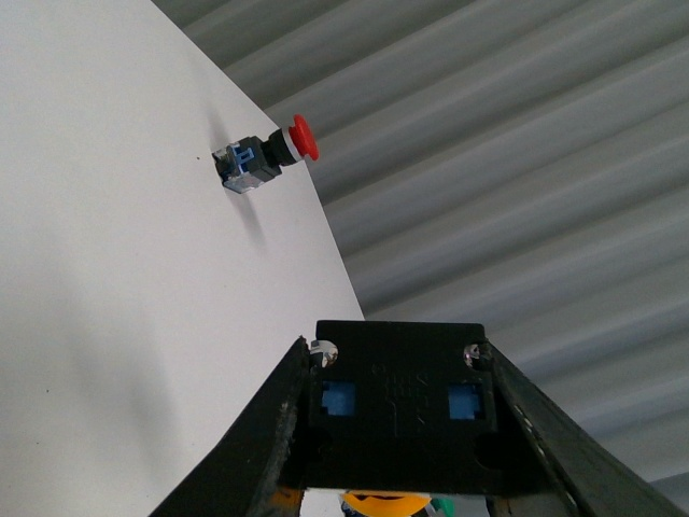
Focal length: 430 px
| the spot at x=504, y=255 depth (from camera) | 34.0 in |
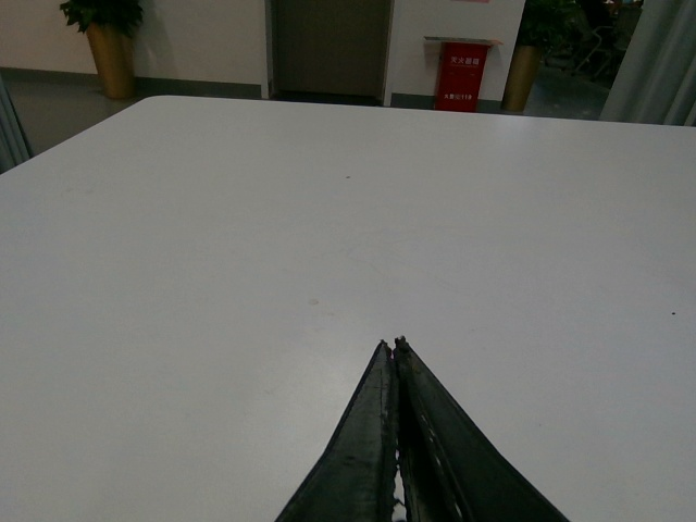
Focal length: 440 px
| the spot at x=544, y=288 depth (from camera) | 10.3 in |
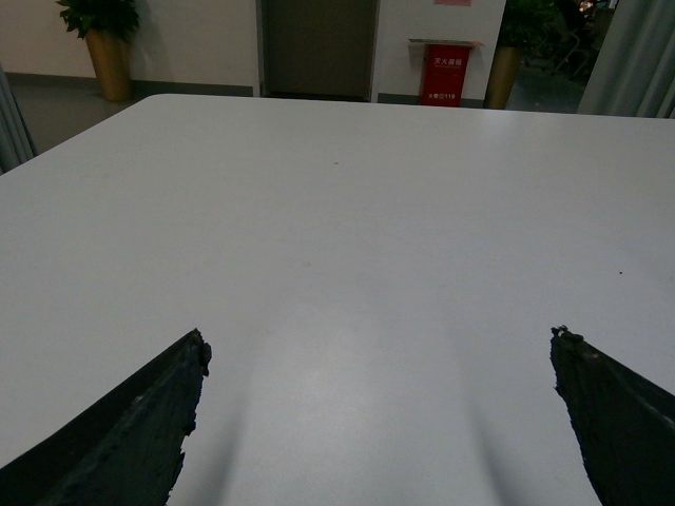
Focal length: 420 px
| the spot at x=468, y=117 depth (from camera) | 24.2 in |
